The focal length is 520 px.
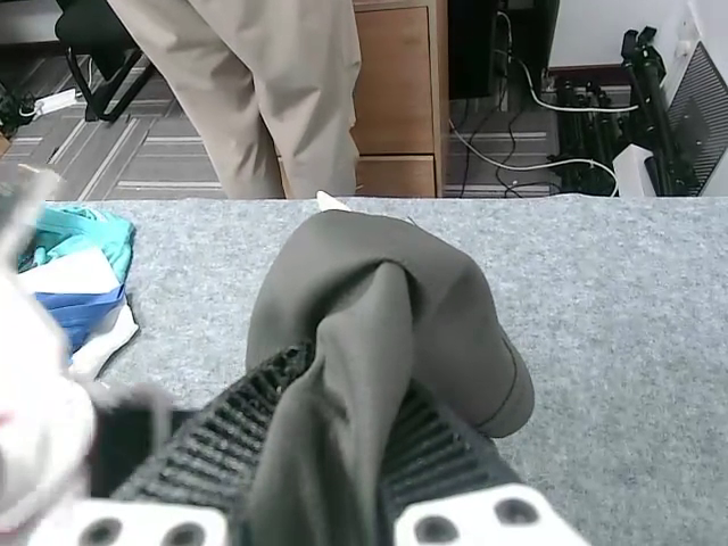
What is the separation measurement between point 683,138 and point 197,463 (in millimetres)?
1165

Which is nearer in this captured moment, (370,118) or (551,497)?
(551,497)

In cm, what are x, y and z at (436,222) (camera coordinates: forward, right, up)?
(49.2, 7.5, 4.1)

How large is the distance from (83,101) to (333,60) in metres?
1.52

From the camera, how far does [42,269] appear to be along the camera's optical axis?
1.794 feet

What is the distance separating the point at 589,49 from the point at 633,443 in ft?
3.85

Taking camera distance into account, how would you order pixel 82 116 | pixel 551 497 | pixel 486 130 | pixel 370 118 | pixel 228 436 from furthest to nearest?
1. pixel 82 116
2. pixel 486 130
3. pixel 370 118
4. pixel 551 497
5. pixel 228 436

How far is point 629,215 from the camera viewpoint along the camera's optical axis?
44.9 cm

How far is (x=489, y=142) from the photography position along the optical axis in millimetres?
1385

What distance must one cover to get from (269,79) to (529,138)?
34.28 inches

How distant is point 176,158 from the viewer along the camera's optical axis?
1.59 m

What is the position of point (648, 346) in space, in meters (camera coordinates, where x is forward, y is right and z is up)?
(0.386, 0.217, -0.060)

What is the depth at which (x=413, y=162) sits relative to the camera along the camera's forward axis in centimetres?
107.5

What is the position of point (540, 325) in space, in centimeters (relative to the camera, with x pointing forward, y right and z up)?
(41.4, 14.7, -4.8)

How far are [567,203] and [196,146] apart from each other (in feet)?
4.49

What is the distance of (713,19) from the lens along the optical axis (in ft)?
2.88

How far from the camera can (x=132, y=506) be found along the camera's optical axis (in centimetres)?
7.7

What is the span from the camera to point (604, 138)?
4.031ft

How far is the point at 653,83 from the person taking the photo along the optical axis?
3.543 feet

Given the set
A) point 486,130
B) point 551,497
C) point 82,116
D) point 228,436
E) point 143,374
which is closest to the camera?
point 228,436

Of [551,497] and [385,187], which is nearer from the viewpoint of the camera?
[551,497]

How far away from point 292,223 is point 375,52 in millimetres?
493

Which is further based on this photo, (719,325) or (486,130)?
(486,130)
